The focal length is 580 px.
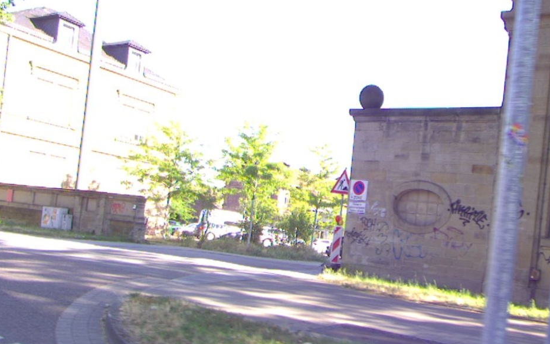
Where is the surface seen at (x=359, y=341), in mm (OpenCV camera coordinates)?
(1024, 1998, 6960)

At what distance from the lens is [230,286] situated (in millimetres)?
11541

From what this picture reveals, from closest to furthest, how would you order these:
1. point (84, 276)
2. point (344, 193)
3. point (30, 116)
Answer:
point (84, 276) < point (344, 193) < point (30, 116)

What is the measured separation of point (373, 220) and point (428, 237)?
174 centimetres

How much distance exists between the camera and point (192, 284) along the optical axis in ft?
37.7

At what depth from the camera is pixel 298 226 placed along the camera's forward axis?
31596mm

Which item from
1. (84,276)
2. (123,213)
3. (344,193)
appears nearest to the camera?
(84,276)

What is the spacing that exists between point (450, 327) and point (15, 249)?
12.0m

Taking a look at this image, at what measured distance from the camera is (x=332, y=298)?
35.9 ft

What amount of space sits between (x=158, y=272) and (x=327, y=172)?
20474 millimetres

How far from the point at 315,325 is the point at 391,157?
8509mm

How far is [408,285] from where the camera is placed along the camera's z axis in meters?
14.1

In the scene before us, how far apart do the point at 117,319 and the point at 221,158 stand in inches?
978

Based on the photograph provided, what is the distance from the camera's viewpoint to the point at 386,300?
11.1 m

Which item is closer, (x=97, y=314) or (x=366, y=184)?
(x=97, y=314)

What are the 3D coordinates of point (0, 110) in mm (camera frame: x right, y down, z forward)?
(-13754, -2858, 33395)

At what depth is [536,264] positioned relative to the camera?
1279cm

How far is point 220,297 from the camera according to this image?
10189mm

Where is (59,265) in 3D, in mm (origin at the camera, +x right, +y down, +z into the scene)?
(-4425, 1932, 13035)

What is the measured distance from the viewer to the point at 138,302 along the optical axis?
8.63m

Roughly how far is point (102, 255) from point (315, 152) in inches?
731

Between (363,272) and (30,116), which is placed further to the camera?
(30,116)

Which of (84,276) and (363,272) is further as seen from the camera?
(363,272)
